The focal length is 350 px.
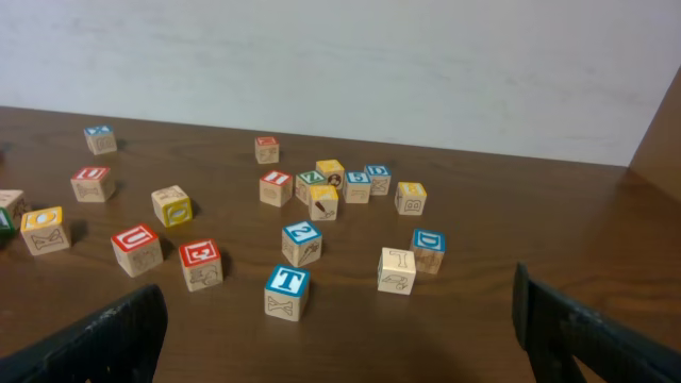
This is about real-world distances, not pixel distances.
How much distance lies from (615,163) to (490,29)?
0.369 m

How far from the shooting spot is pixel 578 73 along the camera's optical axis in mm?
562

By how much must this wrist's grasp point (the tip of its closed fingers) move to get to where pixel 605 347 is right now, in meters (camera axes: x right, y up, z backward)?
(0.052, 0.005, 0.029)

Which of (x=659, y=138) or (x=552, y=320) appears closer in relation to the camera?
(x=552, y=320)

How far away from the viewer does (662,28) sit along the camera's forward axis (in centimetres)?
52.9

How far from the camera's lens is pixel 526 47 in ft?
1.775

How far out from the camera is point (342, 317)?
0.295m

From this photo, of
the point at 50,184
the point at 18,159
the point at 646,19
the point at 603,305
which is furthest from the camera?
the point at 646,19

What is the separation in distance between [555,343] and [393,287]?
0.810 feet

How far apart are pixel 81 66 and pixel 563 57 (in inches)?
30.85

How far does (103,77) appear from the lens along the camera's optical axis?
22.44 inches

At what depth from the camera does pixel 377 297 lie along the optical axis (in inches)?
12.50

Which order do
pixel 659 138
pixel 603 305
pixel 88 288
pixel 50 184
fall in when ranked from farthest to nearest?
pixel 659 138 > pixel 50 184 > pixel 603 305 > pixel 88 288

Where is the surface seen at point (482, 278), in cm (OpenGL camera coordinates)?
(15.0, -9.1, -35.4)

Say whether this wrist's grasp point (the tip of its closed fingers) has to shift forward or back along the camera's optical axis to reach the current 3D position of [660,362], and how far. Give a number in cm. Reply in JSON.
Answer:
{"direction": "back", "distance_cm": 3.8}

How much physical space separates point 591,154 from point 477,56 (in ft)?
0.990

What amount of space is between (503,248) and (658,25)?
0.456 m

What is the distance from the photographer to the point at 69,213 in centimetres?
37.3

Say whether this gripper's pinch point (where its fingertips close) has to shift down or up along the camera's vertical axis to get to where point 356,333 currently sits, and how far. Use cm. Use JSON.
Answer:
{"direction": "down", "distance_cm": 8.3}

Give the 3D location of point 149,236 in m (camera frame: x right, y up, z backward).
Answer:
(-0.169, -0.042, -0.310)

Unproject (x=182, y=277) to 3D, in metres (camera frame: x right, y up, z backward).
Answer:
(-0.142, -0.080, -0.316)

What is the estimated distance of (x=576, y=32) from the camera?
0.531 m

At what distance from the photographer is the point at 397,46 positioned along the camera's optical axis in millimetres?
542

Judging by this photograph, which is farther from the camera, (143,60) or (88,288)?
(143,60)

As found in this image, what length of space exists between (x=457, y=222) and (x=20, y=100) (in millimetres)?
742

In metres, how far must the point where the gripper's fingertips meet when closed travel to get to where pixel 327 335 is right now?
0.202

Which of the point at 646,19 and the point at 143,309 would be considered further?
the point at 646,19
